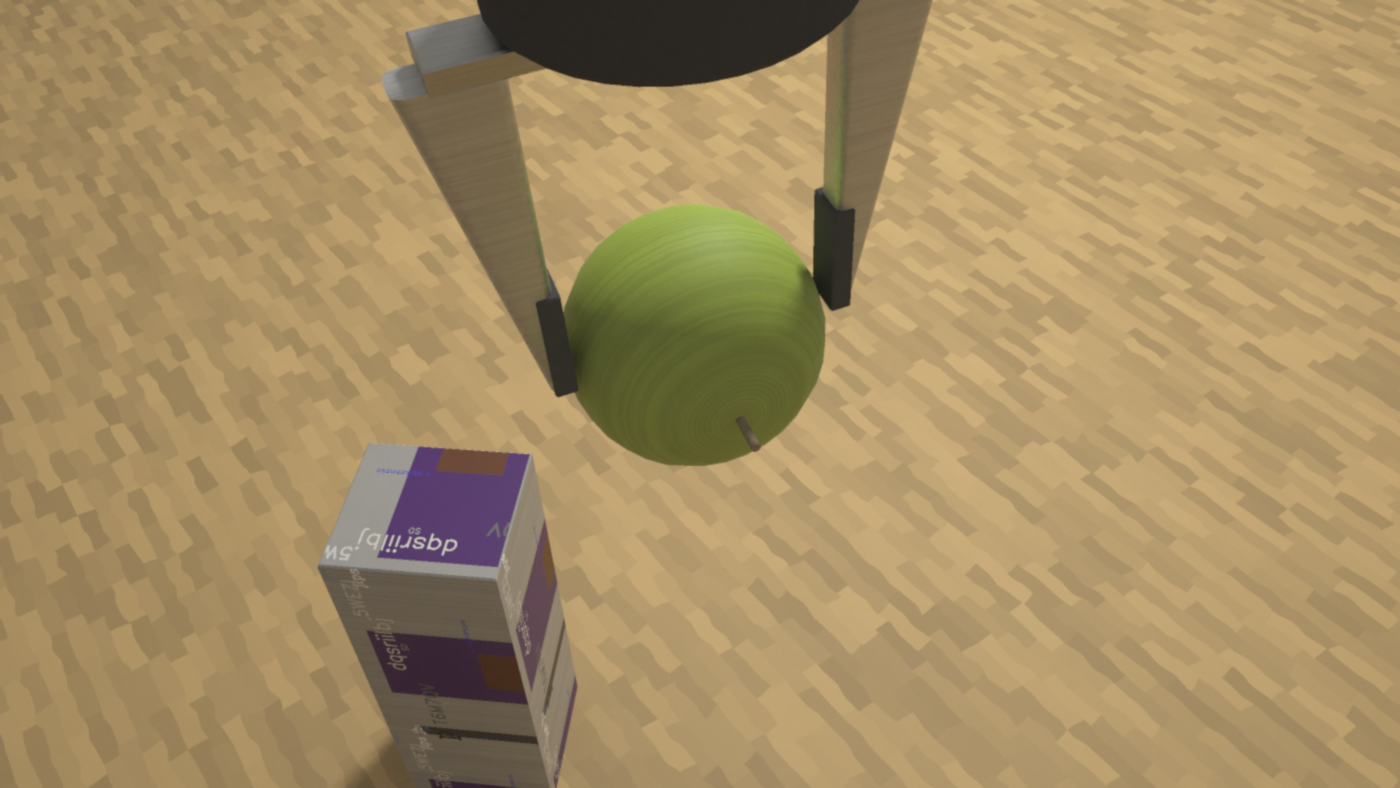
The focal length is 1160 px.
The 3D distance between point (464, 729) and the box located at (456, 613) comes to 9.8 centimetres.
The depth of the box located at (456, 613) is 45.9 centimetres.
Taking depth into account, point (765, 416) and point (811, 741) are 35.3 centimetres apart.
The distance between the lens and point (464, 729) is 53.0 centimetres.
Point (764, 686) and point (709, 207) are 38.3 centimetres apart.
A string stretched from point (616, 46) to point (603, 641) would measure 48.4 centimetres.
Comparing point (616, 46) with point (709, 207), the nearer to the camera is point (616, 46).
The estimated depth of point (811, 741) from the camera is 59.6 centimetres.
